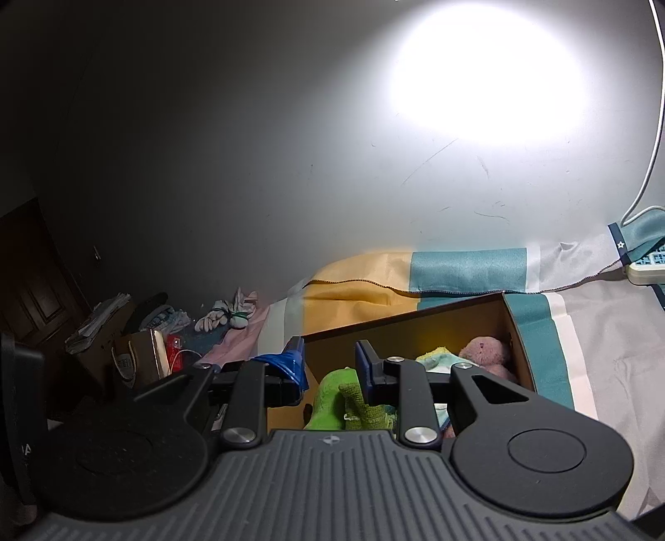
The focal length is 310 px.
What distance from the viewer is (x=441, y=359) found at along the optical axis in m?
0.358

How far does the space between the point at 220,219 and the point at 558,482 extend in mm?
876

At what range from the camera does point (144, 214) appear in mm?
965

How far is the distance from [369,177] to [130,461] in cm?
61.1

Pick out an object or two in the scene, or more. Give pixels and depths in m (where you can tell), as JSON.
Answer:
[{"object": "box", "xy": [416, 329], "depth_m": 0.413}, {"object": "white power strip", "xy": [648, 266]}]

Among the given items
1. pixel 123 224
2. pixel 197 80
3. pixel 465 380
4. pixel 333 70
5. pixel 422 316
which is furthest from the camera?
pixel 123 224

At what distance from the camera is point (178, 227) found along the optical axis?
90.7 centimetres

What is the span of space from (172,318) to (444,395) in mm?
983

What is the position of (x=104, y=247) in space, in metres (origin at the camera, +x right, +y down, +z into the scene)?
(-1.135, -0.113, 1.235)

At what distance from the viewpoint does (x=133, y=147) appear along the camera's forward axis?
84.4cm

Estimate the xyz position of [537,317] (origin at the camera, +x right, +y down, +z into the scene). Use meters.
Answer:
(0.325, 0.075, 0.411)

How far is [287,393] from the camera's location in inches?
3.86

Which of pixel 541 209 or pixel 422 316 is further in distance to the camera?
pixel 541 209

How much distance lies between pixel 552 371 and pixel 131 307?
1324 millimetres

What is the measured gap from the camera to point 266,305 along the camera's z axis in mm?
892

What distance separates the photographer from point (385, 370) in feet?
0.331

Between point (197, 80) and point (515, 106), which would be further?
point (197, 80)

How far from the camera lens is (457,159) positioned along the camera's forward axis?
1.679 ft
